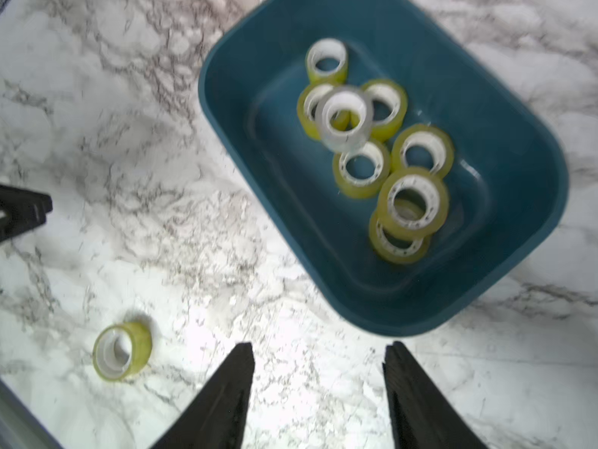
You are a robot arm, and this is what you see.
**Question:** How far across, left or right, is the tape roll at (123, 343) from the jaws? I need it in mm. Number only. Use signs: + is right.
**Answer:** -183

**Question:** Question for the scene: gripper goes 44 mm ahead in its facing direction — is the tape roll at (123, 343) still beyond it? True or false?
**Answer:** true

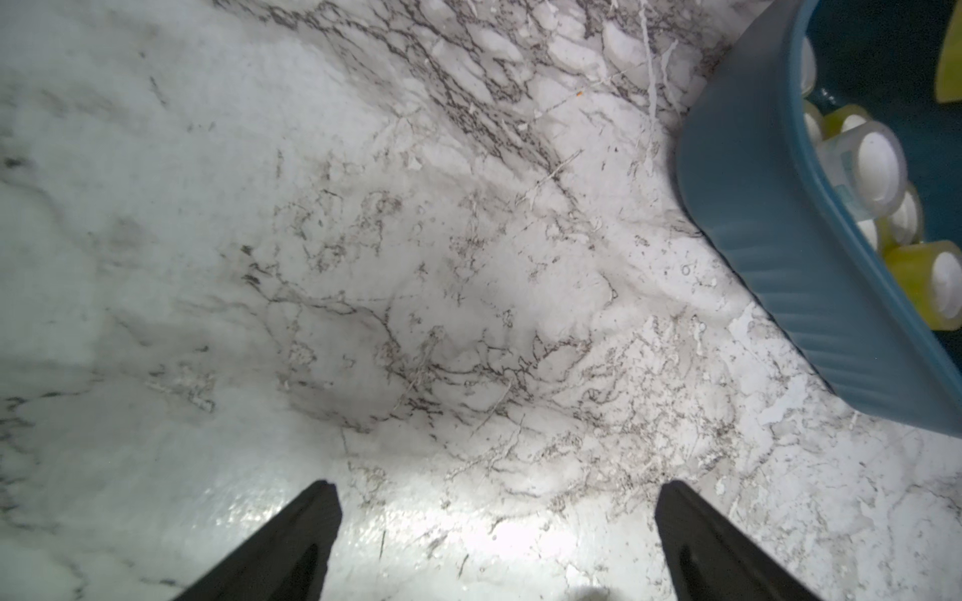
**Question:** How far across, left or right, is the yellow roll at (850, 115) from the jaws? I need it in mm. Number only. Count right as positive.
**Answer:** 206

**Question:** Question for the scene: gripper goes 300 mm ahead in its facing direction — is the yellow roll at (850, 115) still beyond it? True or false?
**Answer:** false

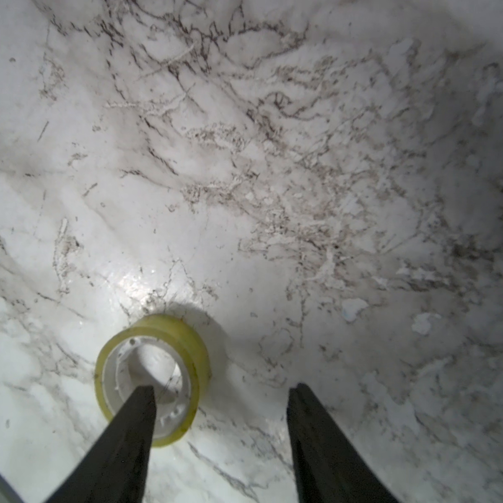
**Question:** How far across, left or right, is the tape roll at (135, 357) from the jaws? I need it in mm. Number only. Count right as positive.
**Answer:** -39

